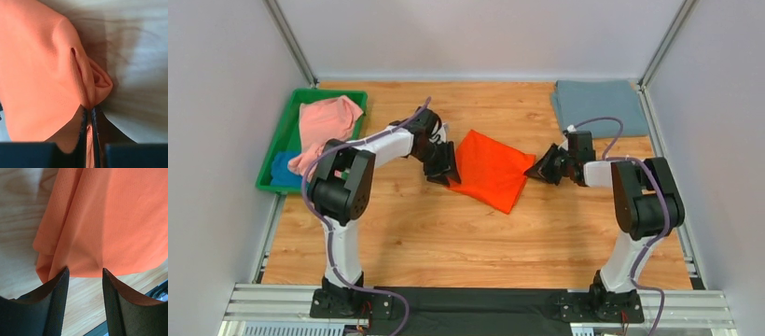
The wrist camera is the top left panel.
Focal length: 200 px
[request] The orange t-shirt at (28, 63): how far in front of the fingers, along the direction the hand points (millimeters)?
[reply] Estimated 57 millimeters.
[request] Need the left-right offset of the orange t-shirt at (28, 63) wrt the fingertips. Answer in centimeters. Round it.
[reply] 6 centimeters to the left.
